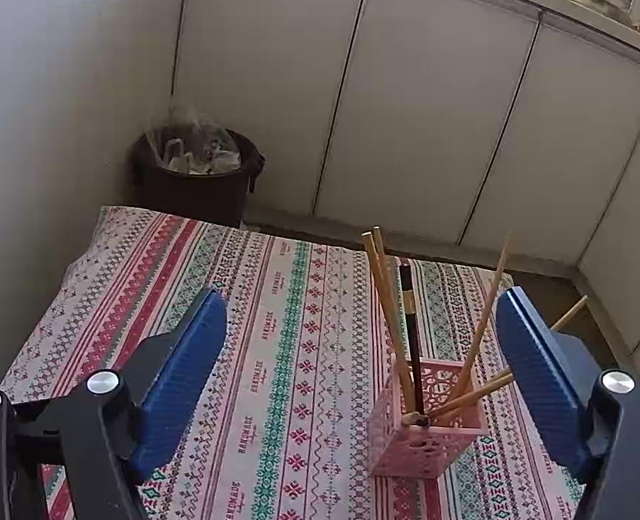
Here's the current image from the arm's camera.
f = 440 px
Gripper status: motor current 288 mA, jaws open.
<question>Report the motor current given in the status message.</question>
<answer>288 mA</answer>
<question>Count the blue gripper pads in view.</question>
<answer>There are two blue gripper pads.</answer>
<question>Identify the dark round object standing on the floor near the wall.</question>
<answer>It is a trash bin with a plastic bag and some waste in it.</answer>
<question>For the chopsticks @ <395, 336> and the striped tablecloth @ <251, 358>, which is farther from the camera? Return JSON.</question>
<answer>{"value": "striped tablecloth"}</answer>
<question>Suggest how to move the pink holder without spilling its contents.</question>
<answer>Grip its sides gently and keep it upright.</answer>
